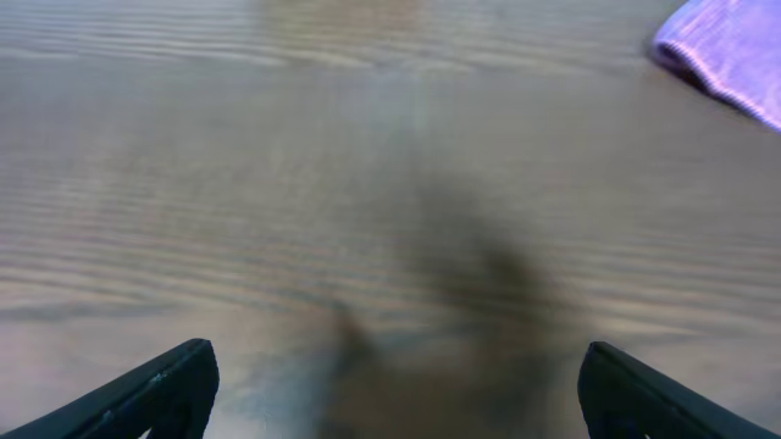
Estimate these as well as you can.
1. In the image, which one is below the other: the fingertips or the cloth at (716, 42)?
In the image, the fingertips are below the cloth at (716, 42).
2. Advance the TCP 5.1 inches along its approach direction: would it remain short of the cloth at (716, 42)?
Yep
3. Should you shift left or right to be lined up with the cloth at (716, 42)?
The side of the gripper that the cloth at (716, 42) is on is the right.
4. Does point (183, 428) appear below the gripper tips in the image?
Yep.
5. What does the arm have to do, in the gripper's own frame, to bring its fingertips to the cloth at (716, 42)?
The TCP reaches the cloth at (716, 42) after a tool-frame translation of 8.6 inches to the right, 2.5 inches up and 8.7 inches forward.
